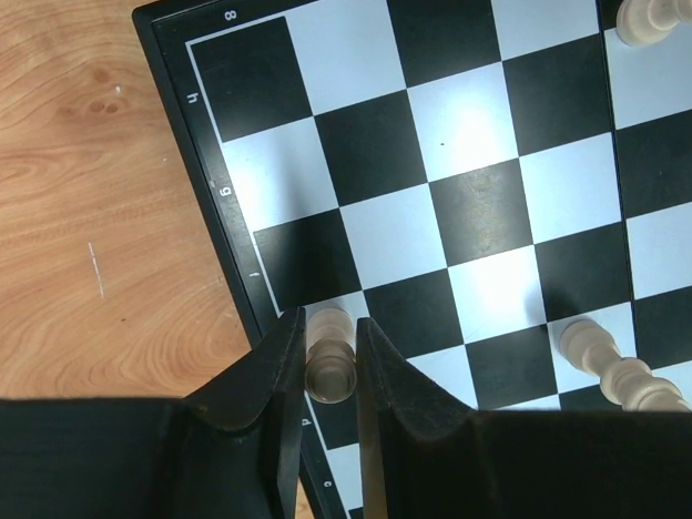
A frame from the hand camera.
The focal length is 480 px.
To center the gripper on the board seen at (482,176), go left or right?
right
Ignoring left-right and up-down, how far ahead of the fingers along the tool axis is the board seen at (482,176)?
around 1.9 in
